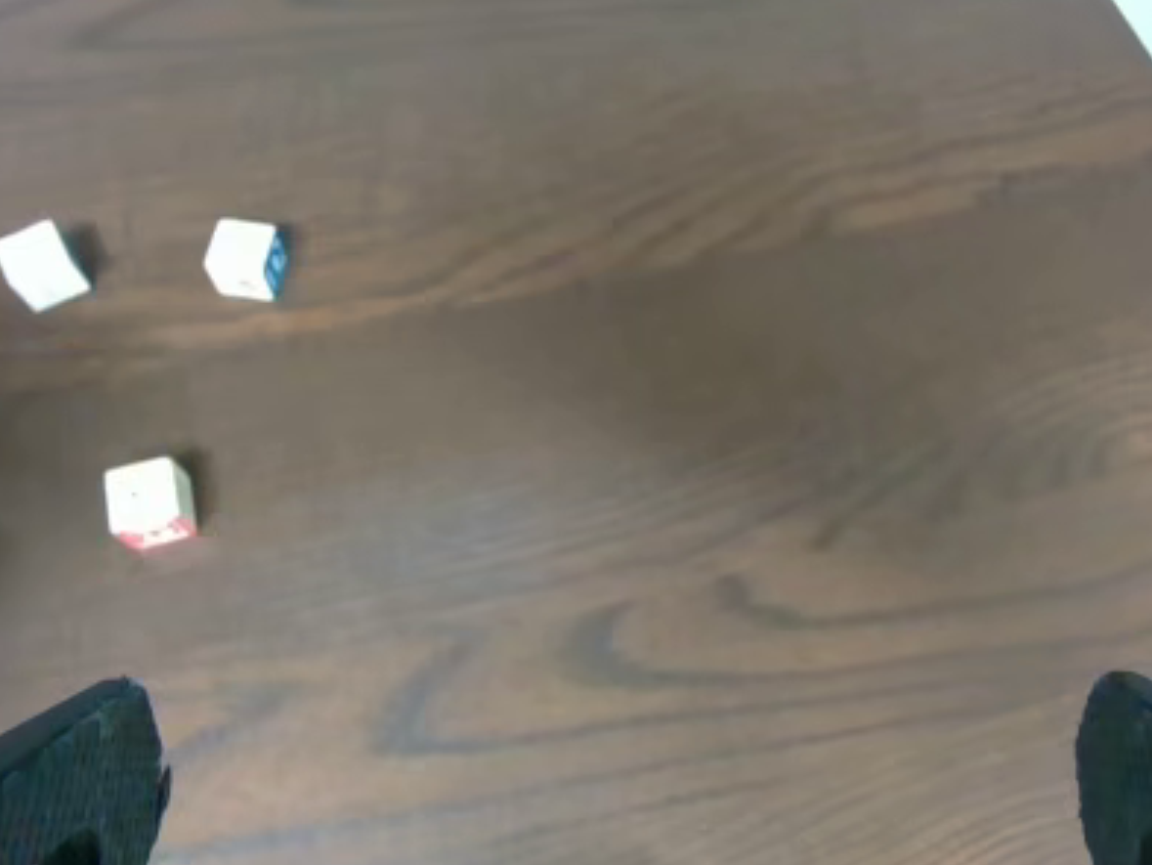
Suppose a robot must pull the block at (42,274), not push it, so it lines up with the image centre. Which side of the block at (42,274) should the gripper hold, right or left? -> Right.
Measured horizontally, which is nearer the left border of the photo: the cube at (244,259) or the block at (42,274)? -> The block.
